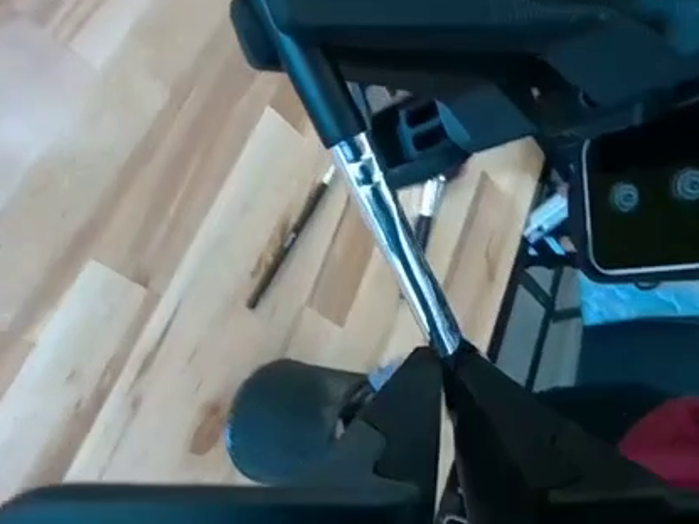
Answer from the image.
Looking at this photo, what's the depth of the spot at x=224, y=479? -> about 338 millimeters
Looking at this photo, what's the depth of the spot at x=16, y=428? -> about 267 millimeters
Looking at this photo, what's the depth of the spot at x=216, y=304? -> about 336 millimeters
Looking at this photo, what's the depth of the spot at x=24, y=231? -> about 272 millimeters
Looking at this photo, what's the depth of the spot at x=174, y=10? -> about 321 millimeters
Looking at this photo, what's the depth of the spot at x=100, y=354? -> about 292 millimeters
